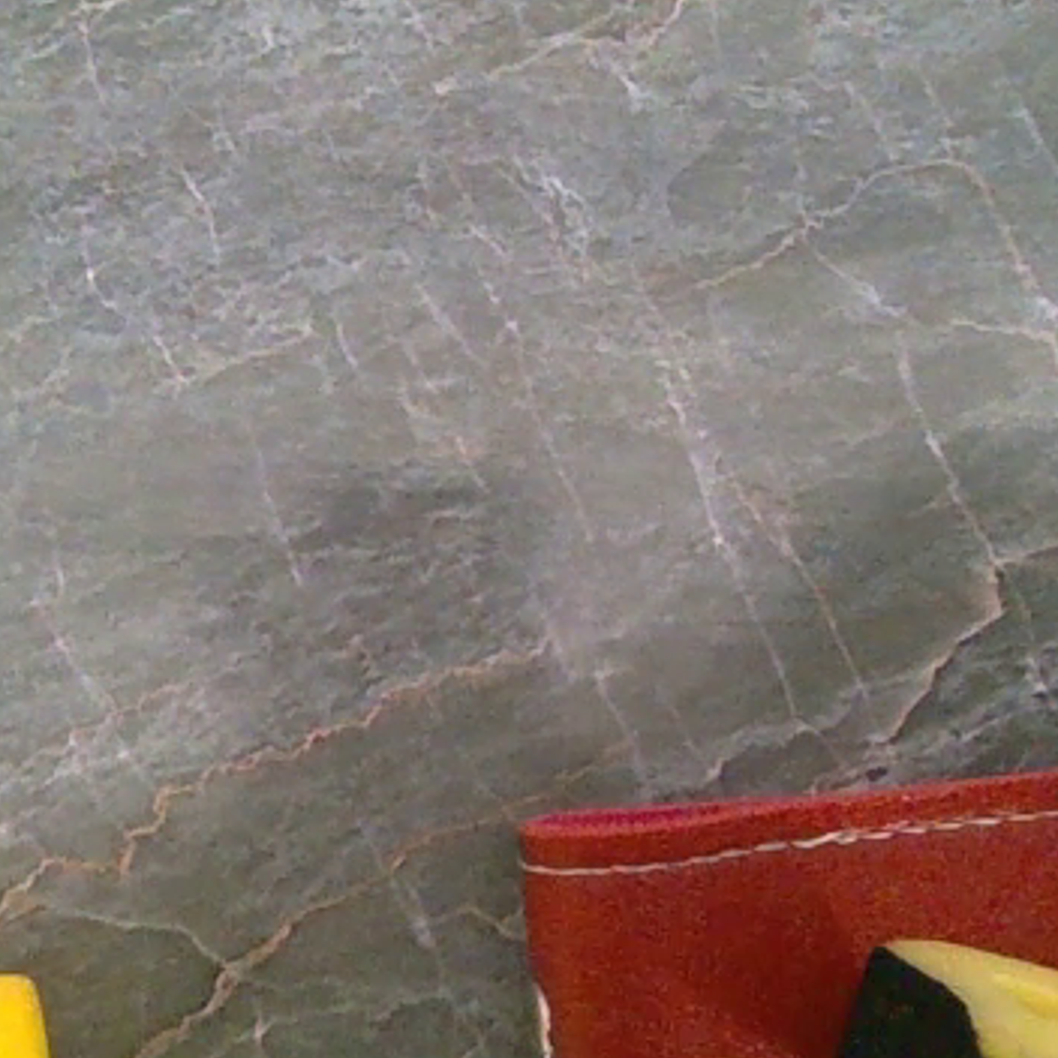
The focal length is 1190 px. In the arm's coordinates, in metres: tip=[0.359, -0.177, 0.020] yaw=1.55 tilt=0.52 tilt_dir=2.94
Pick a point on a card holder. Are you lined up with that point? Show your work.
Card holder: at (785, 924)
Spot straight below the gripper: (444, 969)
Error right in the image: about 0.026 m
Error up in the image: about 0.006 m
Image right, in the arm's axes = (cos(yaw), sin(yaw)) = (cos(1.55), sin(1.55)) = (0.021, 1.000)
Image up, in the arm's axes = (-sin(yaw), cos(yaw)) = (-1.000, 0.021)
Move = error right * image right + error up * image up = 0.026 * (0.021, 1.000) + 0.006 * (-1.000, 0.021) = (-0.005, 0.026) m
Target = tip + move = (0.359, -0.177) + (-0.005, 0.026) = (0.354, -0.151) m
Distance to move = sqrt((-0.005)^2 + 0.026^2) = 0.026 m
Lined up (within 0.02 m)? 0.026 >= 0.02, so no
